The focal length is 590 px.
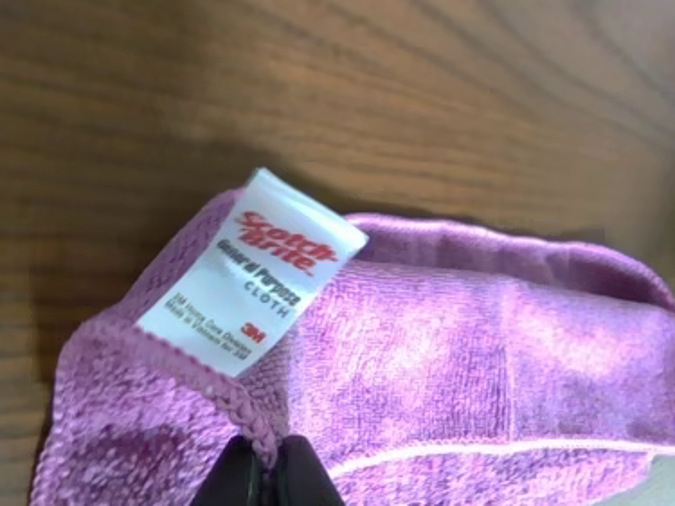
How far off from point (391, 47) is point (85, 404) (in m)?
0.138

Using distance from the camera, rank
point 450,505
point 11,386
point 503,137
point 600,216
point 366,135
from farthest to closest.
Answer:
point 600,216, point 503,137, point 450,505, point 366,135, point 11,386

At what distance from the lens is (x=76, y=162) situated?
0.120m

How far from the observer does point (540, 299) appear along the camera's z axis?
23.3 cm

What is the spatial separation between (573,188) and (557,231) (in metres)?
0.023

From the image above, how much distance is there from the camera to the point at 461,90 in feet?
0.708

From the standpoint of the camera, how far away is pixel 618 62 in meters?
0.307

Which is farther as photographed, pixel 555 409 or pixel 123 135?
pixel 555 409

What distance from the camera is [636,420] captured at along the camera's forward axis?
0.844 ft

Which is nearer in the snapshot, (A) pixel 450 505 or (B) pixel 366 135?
(B) pixel 366 135

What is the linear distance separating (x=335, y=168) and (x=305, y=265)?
0.155ft

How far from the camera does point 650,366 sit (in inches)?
10.39

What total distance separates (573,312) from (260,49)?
0.543ft

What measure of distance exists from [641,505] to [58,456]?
387mm

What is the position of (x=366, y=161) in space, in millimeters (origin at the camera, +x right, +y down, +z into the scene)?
(8, -28, 184)

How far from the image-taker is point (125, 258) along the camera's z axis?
0.129 meters

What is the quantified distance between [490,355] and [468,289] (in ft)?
0.087

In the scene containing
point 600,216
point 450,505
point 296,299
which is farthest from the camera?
point 600,216

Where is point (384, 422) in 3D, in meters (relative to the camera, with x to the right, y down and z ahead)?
(0.014, 0.052, 0.184)

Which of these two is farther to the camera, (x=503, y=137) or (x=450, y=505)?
(x=503, y=137)

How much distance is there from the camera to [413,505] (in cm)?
20.3

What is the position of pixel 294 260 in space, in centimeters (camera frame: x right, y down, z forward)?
(-1.0, 0.2, 13.6)

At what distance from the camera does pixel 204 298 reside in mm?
127
